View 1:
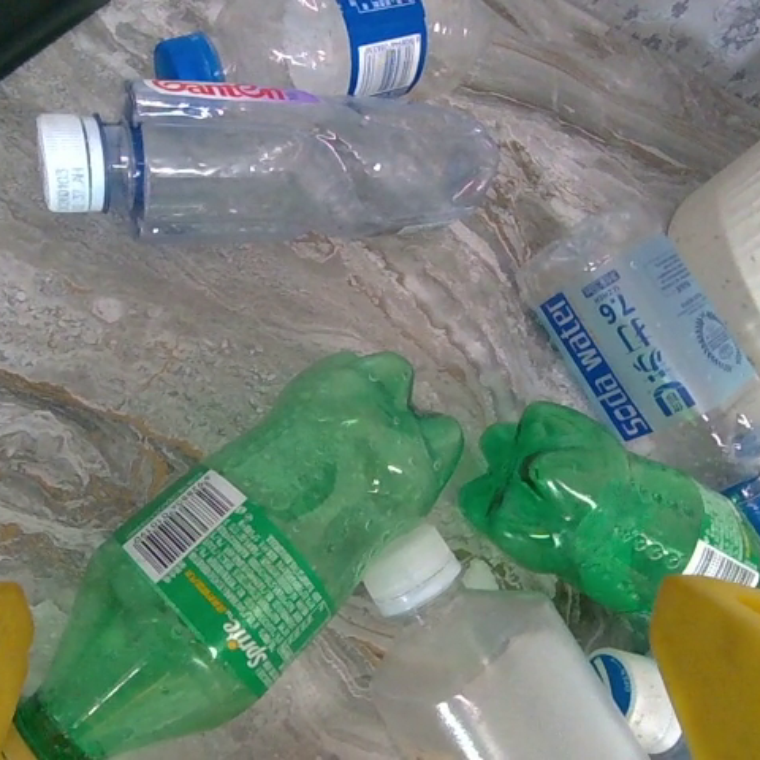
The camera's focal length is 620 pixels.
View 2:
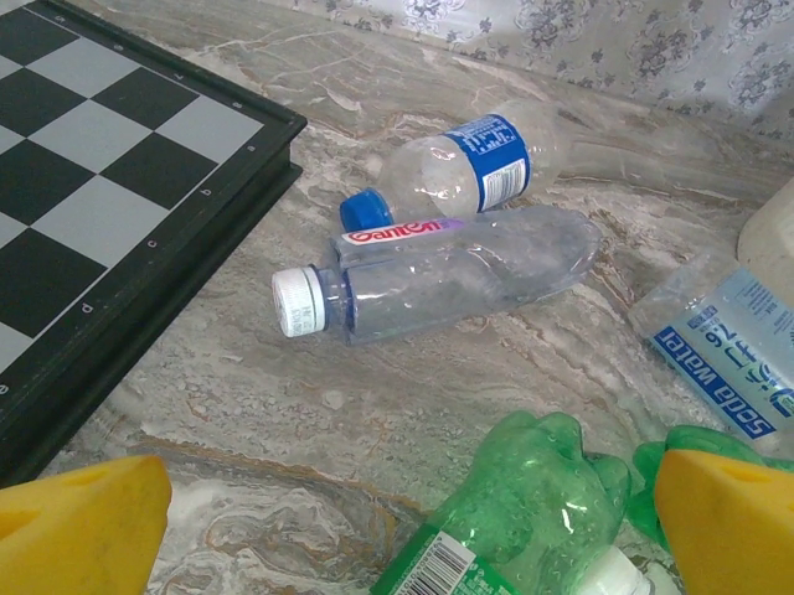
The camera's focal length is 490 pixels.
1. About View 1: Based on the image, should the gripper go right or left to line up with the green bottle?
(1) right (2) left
(2) left
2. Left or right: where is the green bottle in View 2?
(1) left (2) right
(2) right
